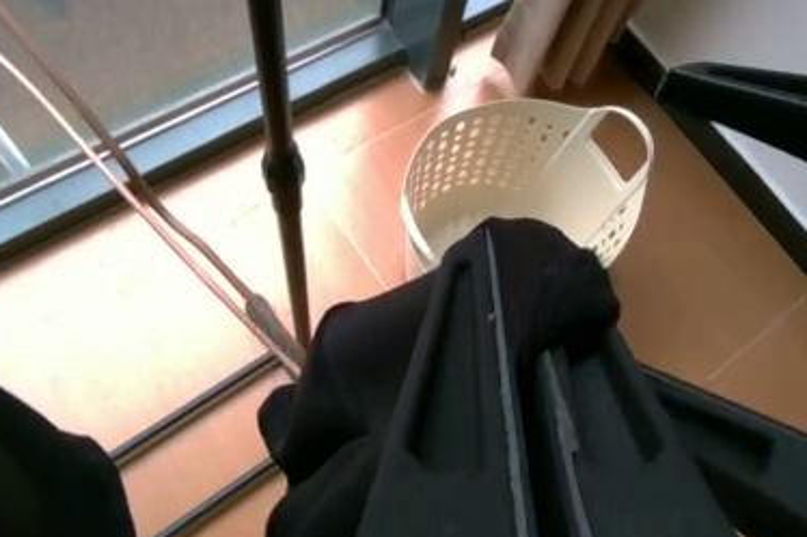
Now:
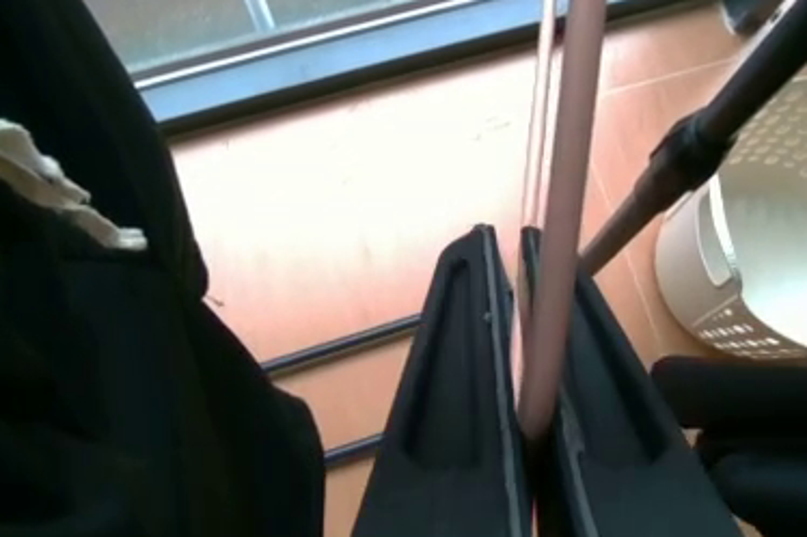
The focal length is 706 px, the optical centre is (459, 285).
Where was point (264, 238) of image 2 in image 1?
[54, 361]
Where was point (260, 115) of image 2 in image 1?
[23, 254]
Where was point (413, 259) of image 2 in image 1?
[200, 344]
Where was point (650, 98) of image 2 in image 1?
[370, 156]
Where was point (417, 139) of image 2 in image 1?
[178, 238]
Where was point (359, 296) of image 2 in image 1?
[159, 387]
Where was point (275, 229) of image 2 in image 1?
[63, 351]
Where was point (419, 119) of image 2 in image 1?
[176, 221]
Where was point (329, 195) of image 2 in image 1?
[108, 307]
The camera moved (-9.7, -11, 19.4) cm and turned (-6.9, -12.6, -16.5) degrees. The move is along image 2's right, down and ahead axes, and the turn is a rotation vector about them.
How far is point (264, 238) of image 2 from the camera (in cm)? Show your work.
In image 1: (54, 361)
Lens distortion: small
Without the rotation = (54, 361) rotated by (6.9, 12.6, 16.5) degrees = (245, 187)
Shift in y = 187 - 238 = -51 px
Pixels from centre = 187 - 285 = -98 px
Depth = (focal length * move down - pixels from centre * move ahead) / shift = (706 * (-11) - (-98) * 19.4) / (-51) = (-7766 - (-1901.2)) / (-51) = -5864.8 / (-51) = 115.0 cm
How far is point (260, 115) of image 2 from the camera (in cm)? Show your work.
In image 1: (23, 254)
Lens distortion: small
Without the rotation = (23, 254) rotated by (6.9, 12.6, 16.5) degrees = (242, 83)
Shift in y = 83 - 115 = -32 px
Pixels from centre = 83 - 285 = -202 px
Depth = (focal length * move down - pixels from centre * move ahead) / shift = (706 * (-11) - (-202) * 19.4) / (-32) = (-7766 - (-3918.8)) / (-32) = -3847.2 / (-32) = 120.2 cm
